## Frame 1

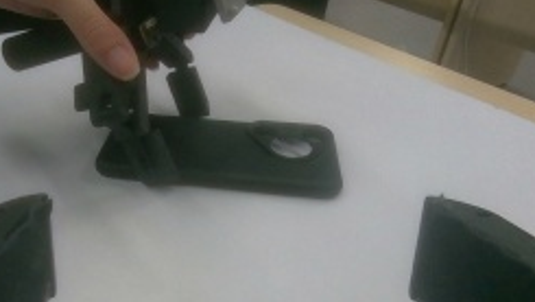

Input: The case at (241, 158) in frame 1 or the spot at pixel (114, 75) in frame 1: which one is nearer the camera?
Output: the spot at pixel (114, 75) in frame 1
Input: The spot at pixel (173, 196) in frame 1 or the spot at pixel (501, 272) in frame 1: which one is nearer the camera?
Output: the spot at pixel (501, 272) in frame 1
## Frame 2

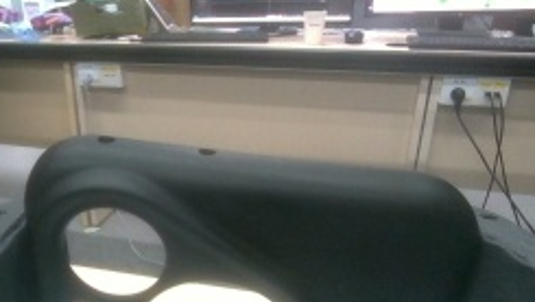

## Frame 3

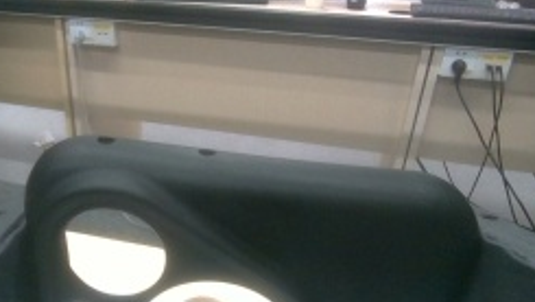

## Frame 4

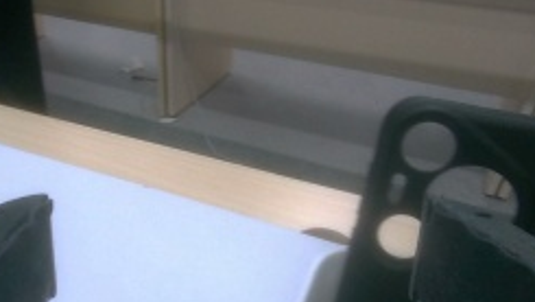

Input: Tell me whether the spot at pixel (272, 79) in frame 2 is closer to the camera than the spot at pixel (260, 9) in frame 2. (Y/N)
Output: Y
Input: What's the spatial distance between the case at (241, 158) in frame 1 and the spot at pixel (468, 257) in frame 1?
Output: 24.9 centimetres
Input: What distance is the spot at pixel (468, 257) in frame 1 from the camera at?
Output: 9.0 centimetres
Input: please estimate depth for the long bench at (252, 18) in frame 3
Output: 112.5 centimetres
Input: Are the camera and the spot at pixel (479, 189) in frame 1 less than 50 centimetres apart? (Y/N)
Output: Y
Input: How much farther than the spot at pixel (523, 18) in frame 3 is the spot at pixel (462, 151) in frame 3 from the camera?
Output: 21.1 centimetres
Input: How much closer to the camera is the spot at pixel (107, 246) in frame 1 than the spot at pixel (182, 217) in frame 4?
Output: 11.5 centimetres
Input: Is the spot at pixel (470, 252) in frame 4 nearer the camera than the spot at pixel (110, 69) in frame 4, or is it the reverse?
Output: the spot at pixel (470, 252) in frame 4
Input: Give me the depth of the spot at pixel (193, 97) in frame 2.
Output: 162.0 centimetres
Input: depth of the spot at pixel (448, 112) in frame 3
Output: 155.4 centimetres
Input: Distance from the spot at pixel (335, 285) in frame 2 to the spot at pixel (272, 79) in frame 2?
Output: 150.9 centimetres
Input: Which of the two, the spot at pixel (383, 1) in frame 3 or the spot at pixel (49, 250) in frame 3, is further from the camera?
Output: the spot at pixel (383, 1) in frame 3
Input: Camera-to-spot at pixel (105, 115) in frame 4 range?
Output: 186.2 centimetres
